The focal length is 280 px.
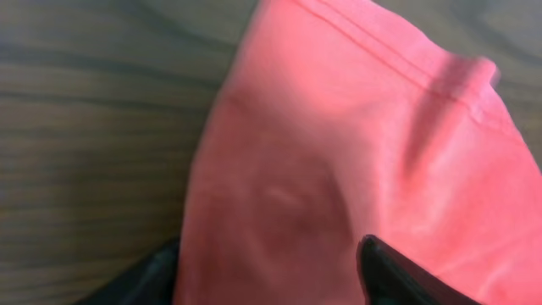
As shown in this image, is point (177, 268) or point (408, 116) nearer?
point (177, 268)

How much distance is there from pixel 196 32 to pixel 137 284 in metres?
0.098

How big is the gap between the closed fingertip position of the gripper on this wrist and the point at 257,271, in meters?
0.017

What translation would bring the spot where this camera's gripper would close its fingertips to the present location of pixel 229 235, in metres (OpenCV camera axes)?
(-0.016, -0.002, 0.011)

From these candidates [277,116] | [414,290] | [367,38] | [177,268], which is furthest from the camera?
[367,38]

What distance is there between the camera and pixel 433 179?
138 mm

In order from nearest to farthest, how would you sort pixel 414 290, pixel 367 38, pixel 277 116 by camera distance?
pixel 414 290
pixel 277 116
pixel 367 38

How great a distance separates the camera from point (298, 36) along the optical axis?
5.10 inches

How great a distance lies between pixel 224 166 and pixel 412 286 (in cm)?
7.4

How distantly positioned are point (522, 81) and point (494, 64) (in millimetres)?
23

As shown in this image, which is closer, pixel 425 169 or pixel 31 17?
pixel 31 17

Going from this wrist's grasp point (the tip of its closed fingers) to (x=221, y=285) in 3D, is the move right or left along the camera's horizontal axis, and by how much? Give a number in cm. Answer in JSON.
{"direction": "left", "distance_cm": 1.9}

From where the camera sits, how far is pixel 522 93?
6.50 inches

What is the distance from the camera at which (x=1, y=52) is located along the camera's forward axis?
98 mm

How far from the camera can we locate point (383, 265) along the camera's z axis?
0.250ft

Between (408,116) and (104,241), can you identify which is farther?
(408,116)

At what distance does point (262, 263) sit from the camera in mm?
107

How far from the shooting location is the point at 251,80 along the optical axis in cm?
11.9

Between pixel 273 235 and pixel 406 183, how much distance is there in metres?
0.070

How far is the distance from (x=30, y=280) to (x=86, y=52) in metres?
0.082

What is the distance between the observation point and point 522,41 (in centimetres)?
17.3

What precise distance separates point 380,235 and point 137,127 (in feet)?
0.368

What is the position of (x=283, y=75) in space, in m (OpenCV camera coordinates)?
(0.004, -0.035, 0.124)

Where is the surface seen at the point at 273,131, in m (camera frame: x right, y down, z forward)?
(0.000, -0.009, 0.118)

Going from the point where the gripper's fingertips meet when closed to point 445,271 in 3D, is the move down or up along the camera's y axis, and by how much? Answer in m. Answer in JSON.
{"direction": "down", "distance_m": 0.023}

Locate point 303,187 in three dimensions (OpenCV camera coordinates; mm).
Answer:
(13, 15, 117)

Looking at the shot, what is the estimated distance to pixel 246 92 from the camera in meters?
0.117
